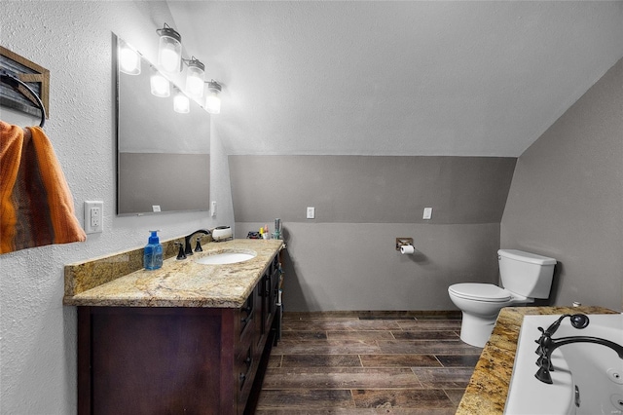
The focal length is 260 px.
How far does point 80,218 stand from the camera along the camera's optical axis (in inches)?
35.6

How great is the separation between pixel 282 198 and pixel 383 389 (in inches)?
63.7

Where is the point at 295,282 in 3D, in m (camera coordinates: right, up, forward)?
(-0.16, -0.74, 2.49)

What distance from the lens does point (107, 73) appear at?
3.32 ft

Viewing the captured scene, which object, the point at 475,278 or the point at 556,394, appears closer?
the point at 556,394

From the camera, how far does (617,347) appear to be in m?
0.73

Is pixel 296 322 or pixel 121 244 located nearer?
pixel 121 244

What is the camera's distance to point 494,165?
2.29 metres

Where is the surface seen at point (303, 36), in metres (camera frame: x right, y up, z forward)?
(-0.05, 0.97, 1.46)

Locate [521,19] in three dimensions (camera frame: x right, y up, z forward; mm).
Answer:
(1129, 1008, 1373)

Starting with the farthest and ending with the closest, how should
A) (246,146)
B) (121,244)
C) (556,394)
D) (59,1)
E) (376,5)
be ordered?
1. (246,146)
2. (376,5)
3. (121,244)
4. (59,1)
5. (556,394)

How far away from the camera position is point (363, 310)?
2504mm

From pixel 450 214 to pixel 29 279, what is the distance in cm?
276

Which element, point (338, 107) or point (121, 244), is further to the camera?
point (338, 107)

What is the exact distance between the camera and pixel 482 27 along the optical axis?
1.41 metres

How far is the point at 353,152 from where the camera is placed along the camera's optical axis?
223 cm

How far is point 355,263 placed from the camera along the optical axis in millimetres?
2490

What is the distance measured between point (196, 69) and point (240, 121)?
1.73 ft

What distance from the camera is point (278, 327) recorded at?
79.7 inches

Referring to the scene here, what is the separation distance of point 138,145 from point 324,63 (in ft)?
3.75

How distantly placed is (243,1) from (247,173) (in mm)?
1269

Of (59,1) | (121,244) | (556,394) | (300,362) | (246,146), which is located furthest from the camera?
(246,146)

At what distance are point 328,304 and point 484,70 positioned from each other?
2.21m
